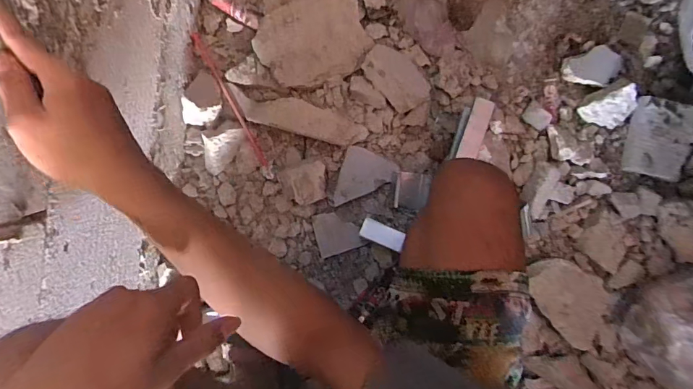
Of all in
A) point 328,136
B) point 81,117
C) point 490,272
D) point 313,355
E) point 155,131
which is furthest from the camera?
point 328,136

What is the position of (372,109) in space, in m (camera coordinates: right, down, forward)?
(0.049, -0.155, 0.759)

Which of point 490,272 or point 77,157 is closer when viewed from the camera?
point 77,157

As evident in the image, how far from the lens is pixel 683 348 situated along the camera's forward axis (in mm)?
672

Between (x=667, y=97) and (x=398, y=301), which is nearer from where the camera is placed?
(x=398, y=301)

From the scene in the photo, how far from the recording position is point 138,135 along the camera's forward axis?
23.39 inches

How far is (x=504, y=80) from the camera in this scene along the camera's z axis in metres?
0.776

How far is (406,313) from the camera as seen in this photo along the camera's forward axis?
1.562ft

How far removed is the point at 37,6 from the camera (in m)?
0.382

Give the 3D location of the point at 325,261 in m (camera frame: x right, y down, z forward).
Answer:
(-0.039, 0.124, 0.772)

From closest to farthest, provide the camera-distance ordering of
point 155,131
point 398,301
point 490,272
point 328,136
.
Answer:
point 490,272
point 398,301
point 155,131
point 328,136

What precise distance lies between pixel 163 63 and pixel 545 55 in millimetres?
672

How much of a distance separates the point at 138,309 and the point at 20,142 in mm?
137

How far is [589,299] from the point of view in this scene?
0.720 metres

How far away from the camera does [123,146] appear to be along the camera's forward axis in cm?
31.2

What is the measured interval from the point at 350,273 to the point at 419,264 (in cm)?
32.4

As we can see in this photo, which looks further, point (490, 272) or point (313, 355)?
point (490, 272)

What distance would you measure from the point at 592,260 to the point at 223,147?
706 millimetres

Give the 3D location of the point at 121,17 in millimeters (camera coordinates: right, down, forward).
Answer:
(-274, -216, 517)

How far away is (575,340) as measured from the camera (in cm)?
71.7

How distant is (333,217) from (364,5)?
1.277 feet

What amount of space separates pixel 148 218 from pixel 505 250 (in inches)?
13.62

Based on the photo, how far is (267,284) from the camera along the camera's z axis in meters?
0.356
